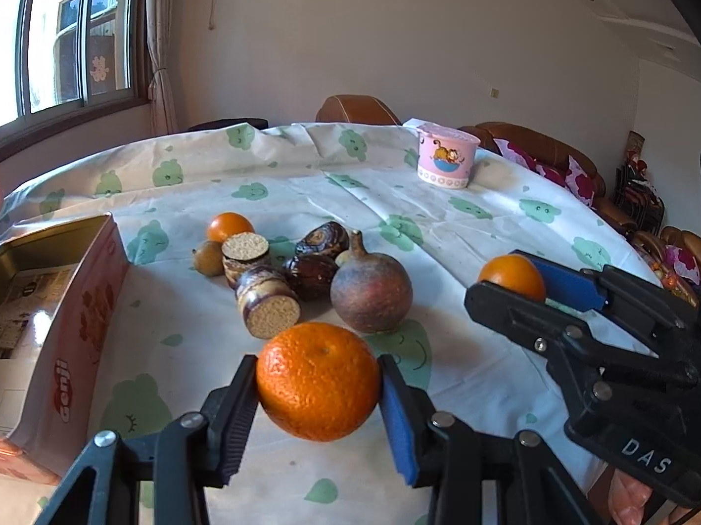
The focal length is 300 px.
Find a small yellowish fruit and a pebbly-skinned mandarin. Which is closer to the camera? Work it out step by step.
Small yellowish fruit: at (209, 258), depth: about 20.2 cm
Pebbly-skinned mandarin: at (319, 380), depth: about 9.1 cm
Compare the depths: 9.1 < 20.2
Closer: pebbly-skinned mandarin
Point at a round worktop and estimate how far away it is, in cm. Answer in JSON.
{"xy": [499, 225], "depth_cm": 32.0}
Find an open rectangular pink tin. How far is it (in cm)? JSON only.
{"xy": [94, 304], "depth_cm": 15.1}
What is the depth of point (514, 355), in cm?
16.0
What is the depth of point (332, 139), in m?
0.434
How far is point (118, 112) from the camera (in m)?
1.377
